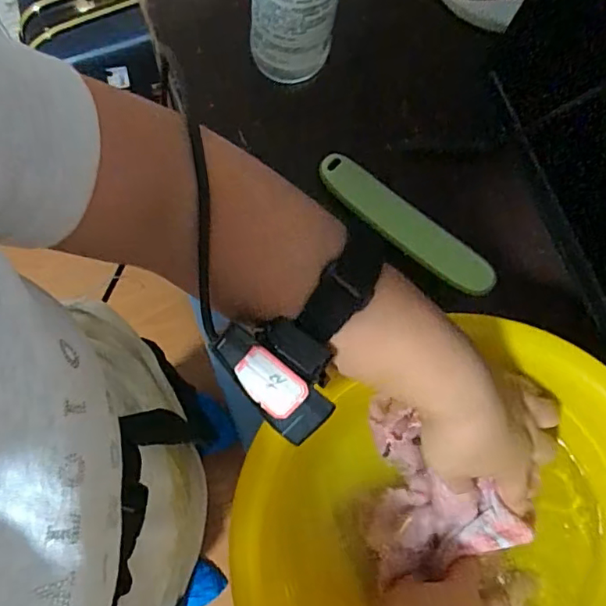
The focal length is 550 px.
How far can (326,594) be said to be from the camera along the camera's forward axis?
0.389 m

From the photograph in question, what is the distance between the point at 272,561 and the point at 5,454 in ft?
0.713

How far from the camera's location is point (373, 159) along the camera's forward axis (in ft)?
1.634

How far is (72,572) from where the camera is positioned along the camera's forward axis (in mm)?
194

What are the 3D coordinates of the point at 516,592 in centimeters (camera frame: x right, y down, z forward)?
(14.7, 20.2, 39.0)

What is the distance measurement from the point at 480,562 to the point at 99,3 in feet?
2.748

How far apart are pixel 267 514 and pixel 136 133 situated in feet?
0.791

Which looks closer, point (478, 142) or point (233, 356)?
point (233, 356)

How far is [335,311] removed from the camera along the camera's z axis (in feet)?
0.919

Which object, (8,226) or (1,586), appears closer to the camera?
(1,586)

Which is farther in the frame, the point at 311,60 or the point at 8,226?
the point at 311,60

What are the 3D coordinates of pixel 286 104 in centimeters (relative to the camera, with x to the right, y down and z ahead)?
(-1.7, -17.6, 50.4)

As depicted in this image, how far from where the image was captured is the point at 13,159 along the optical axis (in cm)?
19.2

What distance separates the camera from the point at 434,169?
19.31 inches

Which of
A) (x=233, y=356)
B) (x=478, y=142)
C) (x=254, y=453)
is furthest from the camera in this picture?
(x=478, y=142)

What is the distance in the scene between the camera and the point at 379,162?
49.8 centimetres

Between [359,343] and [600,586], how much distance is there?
0.269 metres

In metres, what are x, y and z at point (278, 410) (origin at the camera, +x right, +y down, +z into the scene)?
(-0.013, 0.055, 0.277)

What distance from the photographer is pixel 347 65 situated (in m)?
0.509

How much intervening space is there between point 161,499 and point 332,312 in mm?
177

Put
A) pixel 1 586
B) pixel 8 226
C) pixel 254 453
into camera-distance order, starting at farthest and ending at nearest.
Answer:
pixel 254 453 → pixel 8 226 → pixel 1 586

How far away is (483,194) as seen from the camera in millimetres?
489

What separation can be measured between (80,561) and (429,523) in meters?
0.276
